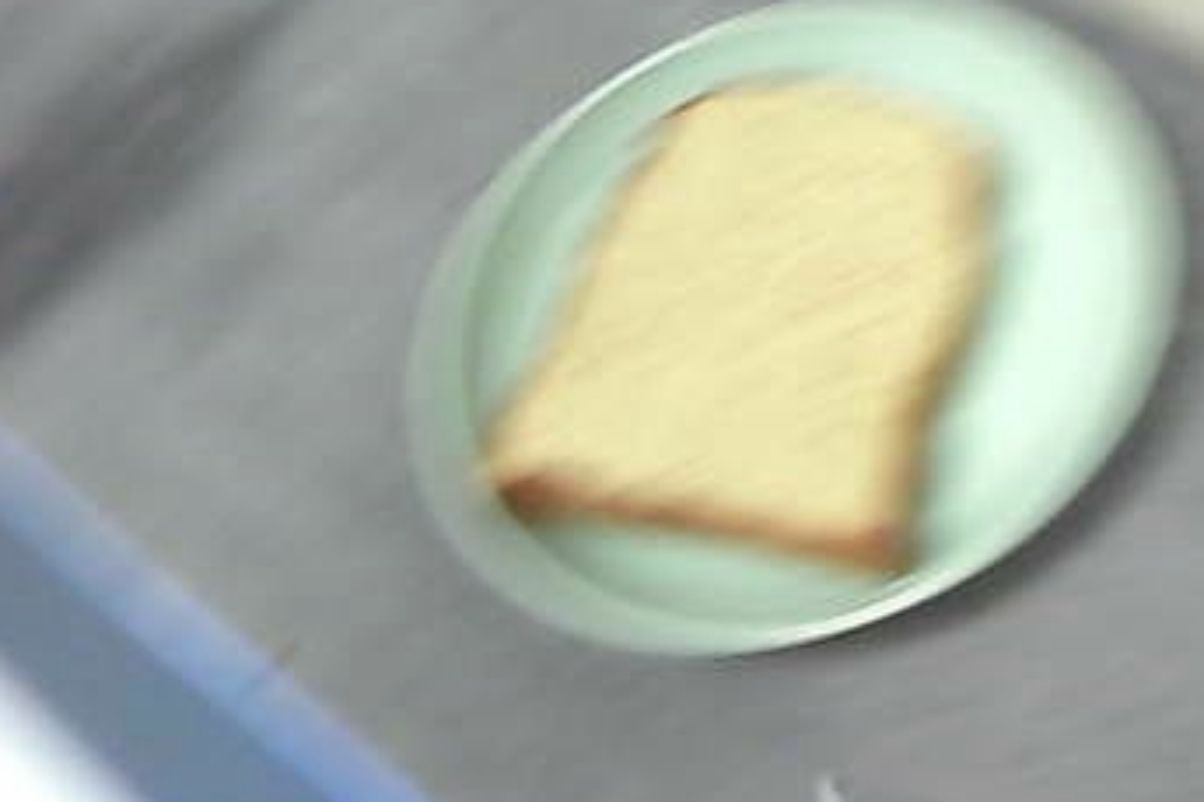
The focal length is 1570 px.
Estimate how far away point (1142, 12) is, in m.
0.440
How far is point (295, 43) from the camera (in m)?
0.545
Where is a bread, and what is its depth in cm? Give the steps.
Pixel: (771, 306)
Endpoints: (580, 270), (945, 369)
Apparent size = sqrt((945 - 580)^2 + (369 - 270)^2) = 378 px
Real size ≈ 10.7 cm
Distance = focal length * real size / apparent size = 1570 * 10.7 / 378 = 44.4 cm
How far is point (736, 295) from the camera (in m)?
0.428
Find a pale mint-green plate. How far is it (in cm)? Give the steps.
Pixel: (1051, 383)
Endpoints: (430, 506), (1157, 143)
Apparent size = sqrt((1157 - 430)^2 + (506 - 143)^2) = 813 px
Real size ≈ 23.1 cm
Distance = focal length * real size / apparent size = 1570 * 23.1 / 813 = 44.6 cm
